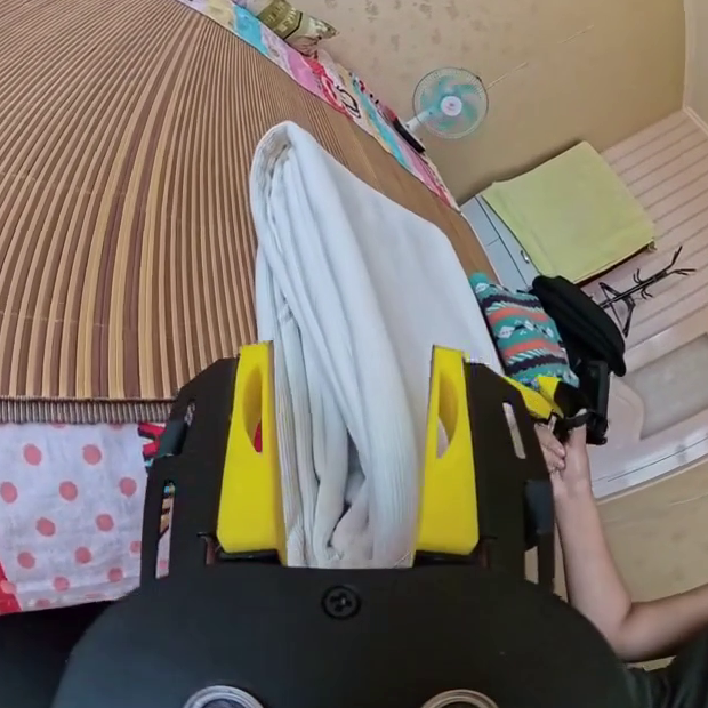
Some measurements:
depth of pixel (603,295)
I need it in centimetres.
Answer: I'd estimate 225.9 centimetres.
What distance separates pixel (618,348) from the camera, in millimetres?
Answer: The camera is 1023 millimetres from pixel (618,348).
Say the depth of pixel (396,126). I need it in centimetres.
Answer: I'd say 156.7 centimetres.
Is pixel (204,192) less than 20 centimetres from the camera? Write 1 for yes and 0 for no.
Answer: 0
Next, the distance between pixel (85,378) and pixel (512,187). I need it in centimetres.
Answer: It comes to 310.0 centimetres.
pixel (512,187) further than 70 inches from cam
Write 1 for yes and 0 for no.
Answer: 1
